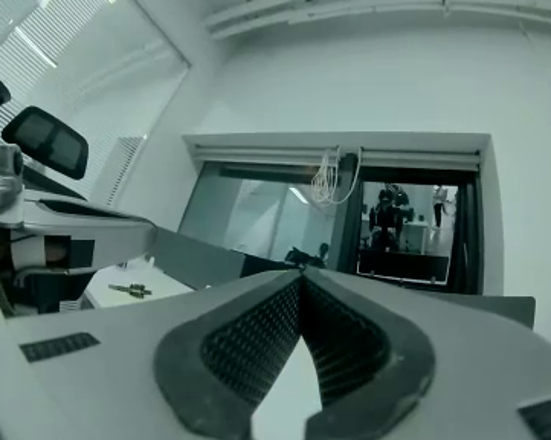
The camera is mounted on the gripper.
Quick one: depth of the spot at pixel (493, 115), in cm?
about 82.6 cm
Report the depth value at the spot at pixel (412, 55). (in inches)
about 44.2 in
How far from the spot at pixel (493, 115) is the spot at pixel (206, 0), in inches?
about 100.3 in
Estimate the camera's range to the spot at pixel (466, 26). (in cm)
about 97.2 cm
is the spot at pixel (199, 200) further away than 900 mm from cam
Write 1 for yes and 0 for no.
1
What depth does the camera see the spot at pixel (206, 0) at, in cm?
about 155.8 cm
